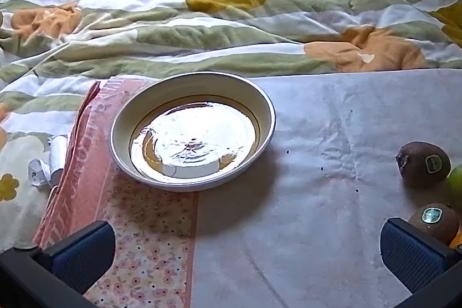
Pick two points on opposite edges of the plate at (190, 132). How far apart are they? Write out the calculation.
True size ~ 19.8 cm
Opposite edges: (111, 131), (273, 131)
Apparent size = 273 - 111 = 162 px
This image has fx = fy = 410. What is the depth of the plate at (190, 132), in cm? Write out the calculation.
Depth = focal length * true size / apparent size = 410 * 19.8 / 162 = 50.1 cm
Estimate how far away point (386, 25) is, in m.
0.997
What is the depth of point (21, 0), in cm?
124.0
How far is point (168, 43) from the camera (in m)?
1.018
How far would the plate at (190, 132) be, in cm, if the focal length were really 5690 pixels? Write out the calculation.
Depth = focal length * true size / apparent size = 5690 * 19.8 / 162 = 695.4 cm
